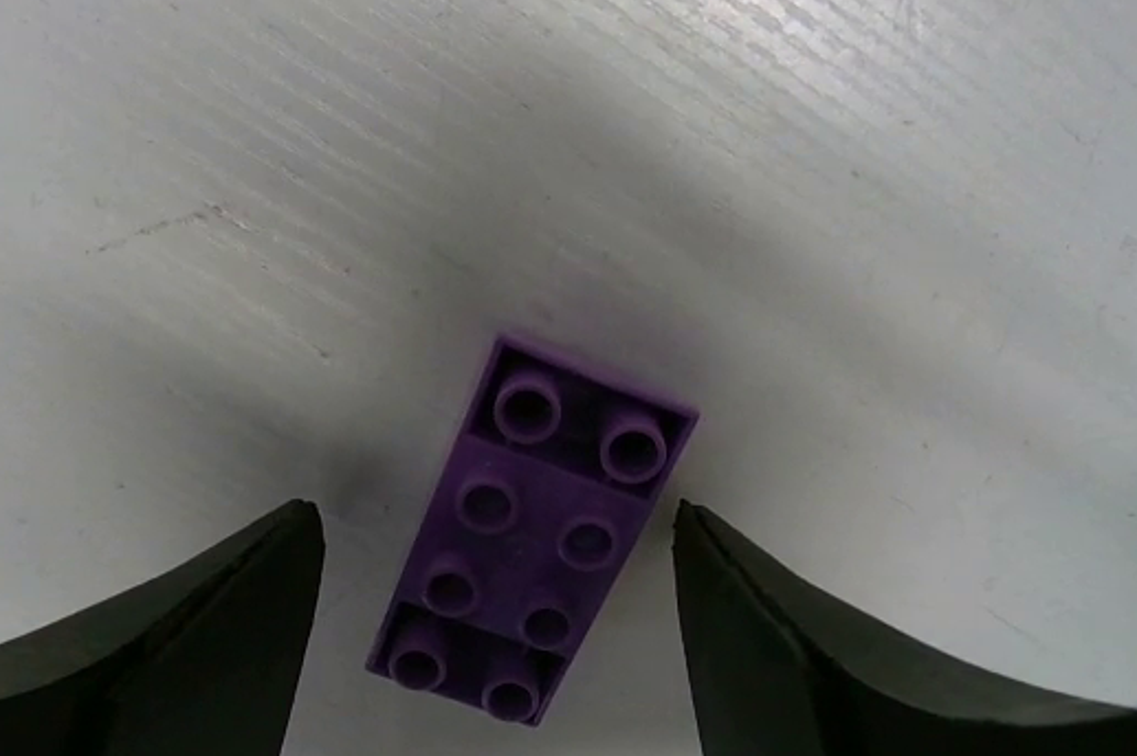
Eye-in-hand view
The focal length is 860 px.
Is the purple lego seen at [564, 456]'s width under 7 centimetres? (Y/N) Y.
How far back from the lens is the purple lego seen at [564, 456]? Around 0.128 metres.
